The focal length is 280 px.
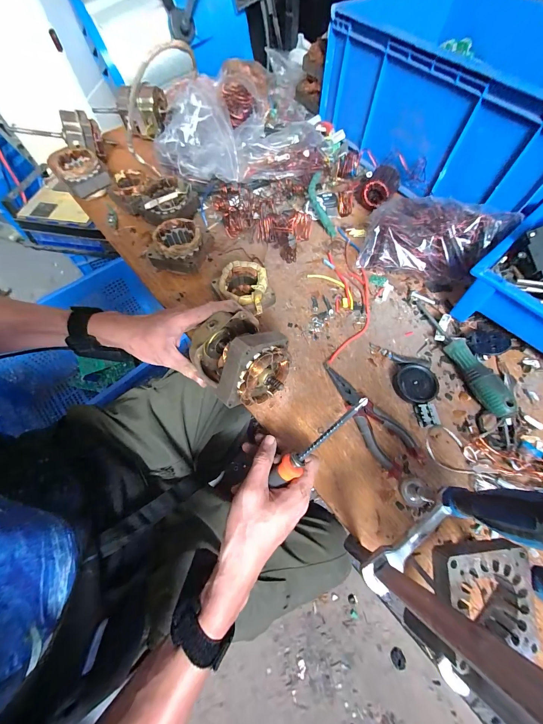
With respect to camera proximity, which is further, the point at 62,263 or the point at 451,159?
the point at 62,263

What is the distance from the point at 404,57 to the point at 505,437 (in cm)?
57.1

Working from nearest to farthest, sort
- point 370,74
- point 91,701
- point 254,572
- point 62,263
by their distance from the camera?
point 254,572, point 91,701, point 370,74, point 62,263

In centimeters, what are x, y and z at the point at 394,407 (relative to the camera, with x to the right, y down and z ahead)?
(16.1, 5.9, 36.0)

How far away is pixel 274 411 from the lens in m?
0.361

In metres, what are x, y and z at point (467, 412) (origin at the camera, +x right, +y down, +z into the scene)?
(0.253, 0.065, 0.356)

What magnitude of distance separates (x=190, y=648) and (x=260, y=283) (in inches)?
15.22

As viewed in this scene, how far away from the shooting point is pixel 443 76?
1.311ft

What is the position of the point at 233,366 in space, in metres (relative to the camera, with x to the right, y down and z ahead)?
(-0.039, 0.005, 0.285)

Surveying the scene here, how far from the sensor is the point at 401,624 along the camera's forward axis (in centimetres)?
79.5

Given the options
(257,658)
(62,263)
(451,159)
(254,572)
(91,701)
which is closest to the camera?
(254,572)

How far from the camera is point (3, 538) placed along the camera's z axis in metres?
0.229

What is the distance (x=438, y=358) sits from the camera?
389mm

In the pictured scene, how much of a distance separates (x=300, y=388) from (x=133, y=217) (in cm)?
45.7

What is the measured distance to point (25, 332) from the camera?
0.329m

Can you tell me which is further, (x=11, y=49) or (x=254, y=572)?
(x=11, y=49)

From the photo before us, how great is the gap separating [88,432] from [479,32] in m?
1.070

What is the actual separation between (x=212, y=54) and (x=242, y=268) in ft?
2.954

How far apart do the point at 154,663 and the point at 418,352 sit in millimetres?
447

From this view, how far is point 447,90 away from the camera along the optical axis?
0.404m

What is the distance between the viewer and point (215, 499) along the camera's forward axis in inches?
18.65

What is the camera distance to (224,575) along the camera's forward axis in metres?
0.254
